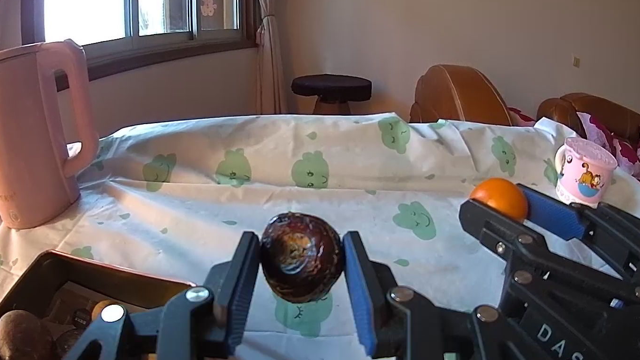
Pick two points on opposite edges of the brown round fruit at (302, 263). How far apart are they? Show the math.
Real size: about 3.8 cm
Edge pixels: (302, 213), (302, 303)
Apparent size = 303 - 213 = 90 px
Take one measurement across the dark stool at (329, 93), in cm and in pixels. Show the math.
Real size: about 54.8 cm
Edge pixels: (294, 93), (370, 95)
Apparent size = sqrt((370 - 294)^2 + (95 - 93)^2) = 76 px
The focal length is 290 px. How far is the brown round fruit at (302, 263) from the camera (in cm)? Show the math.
Distance = focal length * real size / apparent size = 290 * 3.8 / 90 = 12.2 cm
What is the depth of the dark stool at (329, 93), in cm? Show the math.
Distance = focal length * real size / apparent size = 290 * 54.8 / 76 = 209.1 cm
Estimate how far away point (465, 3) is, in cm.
180.1
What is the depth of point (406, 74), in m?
2.222
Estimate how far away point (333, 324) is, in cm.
17.1
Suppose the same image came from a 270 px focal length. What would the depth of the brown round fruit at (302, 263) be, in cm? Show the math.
Distance = focal length * real size / apparent size = 270 * 3.8 / 90 = 11.4 cm
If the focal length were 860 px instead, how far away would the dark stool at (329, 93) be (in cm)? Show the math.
Distance = focal length * real size / apparent size = 860 * 54.8 / 76 = 620.1 cm
